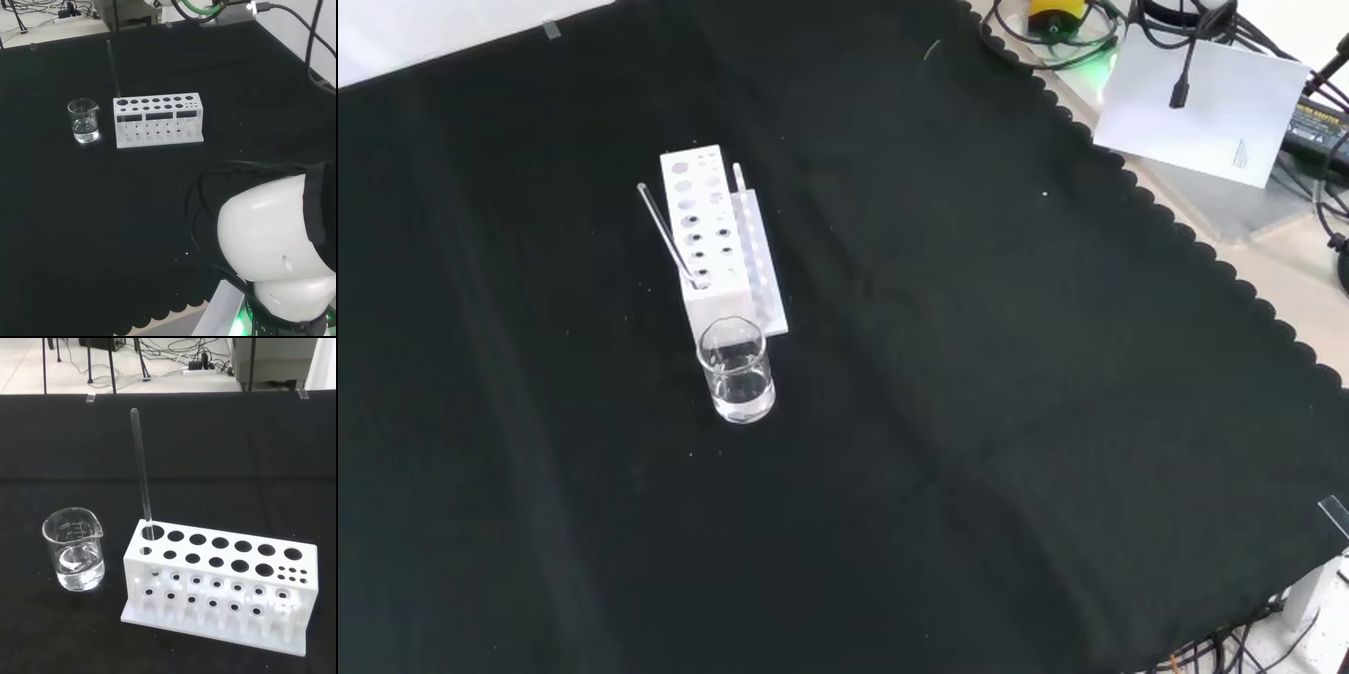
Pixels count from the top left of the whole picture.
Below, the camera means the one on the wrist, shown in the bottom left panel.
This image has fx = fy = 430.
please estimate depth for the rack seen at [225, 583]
It's about 49.8 cm away.
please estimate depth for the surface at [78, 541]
It's about 52.5 cm away.
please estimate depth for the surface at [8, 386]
It's about 270.4 cm away.
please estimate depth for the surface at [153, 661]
It's about 50.9 cm away.
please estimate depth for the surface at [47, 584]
It's about 60.2 cm away.
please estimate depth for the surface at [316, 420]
It's about 91.7 cm away.
